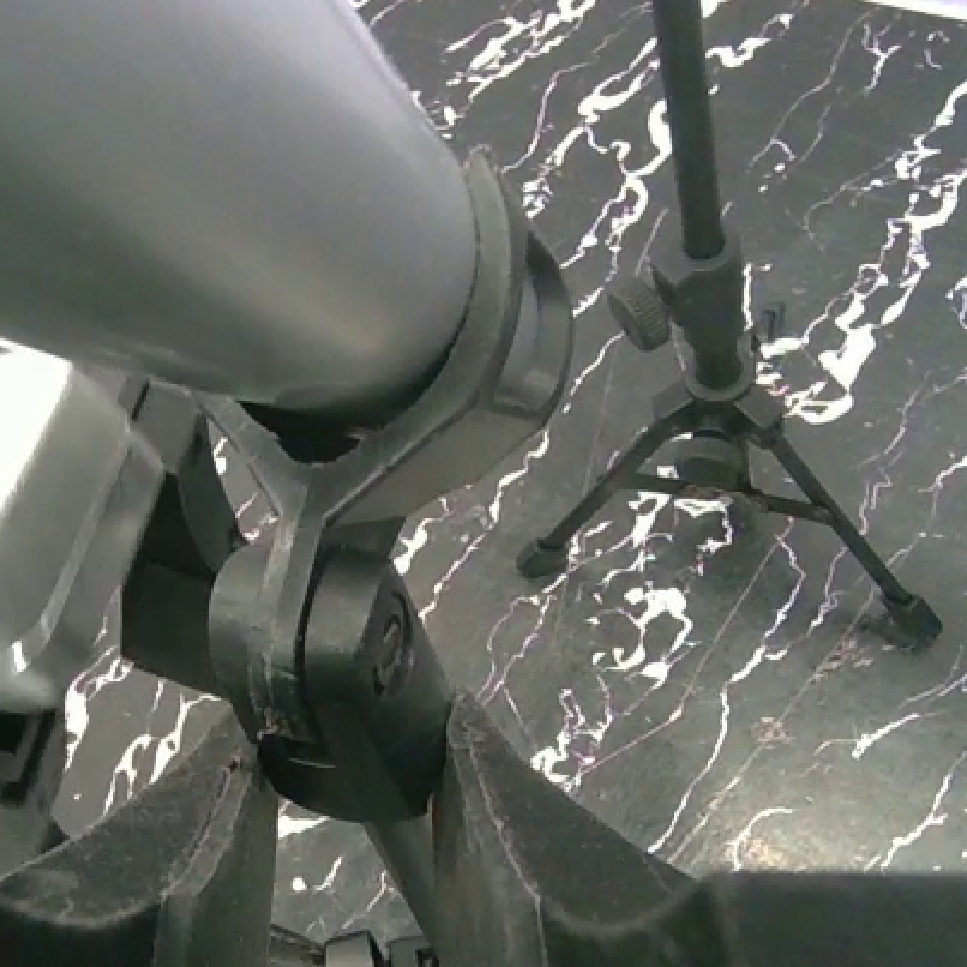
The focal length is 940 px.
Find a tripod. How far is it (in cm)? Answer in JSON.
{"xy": [694, 286], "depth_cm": 25.8}
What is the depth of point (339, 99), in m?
0.07
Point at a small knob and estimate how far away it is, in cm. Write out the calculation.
Position in the image: (637, 305)
Opposite edges: (621, 284), (661, 344)
Size in the image = √((661 - 621)² + (344 - 284)²) = 72 px
Real size ≈ 2.0 cm
Distance from the camera = focal length · real size / size in the image = 940 · 2.0 / 72 = 26.1 cm
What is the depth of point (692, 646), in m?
0.38
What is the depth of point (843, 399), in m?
0.40
